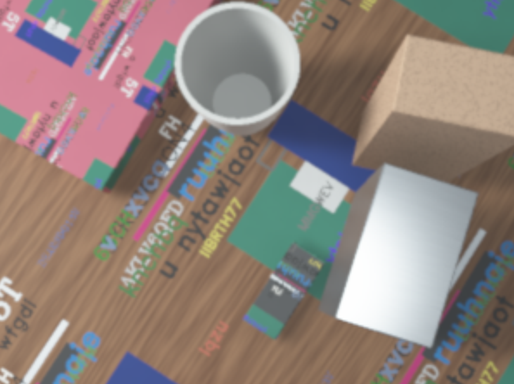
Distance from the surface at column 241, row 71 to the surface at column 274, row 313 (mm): 163 millimeters
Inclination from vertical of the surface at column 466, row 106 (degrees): 90 deg
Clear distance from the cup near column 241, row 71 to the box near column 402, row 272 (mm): 63 millimeters
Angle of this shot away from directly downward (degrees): 8 deg
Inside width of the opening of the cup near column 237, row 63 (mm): 63 millimeters
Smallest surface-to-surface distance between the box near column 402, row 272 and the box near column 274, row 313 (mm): 5 millimeters
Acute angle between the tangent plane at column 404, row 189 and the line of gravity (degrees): 90 deg
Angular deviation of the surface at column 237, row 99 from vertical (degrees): 90 deg
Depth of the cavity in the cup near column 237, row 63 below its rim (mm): 83 millimeters
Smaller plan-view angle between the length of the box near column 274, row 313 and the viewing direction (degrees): 37 deg
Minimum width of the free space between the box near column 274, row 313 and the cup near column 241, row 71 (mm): 75 millimeters
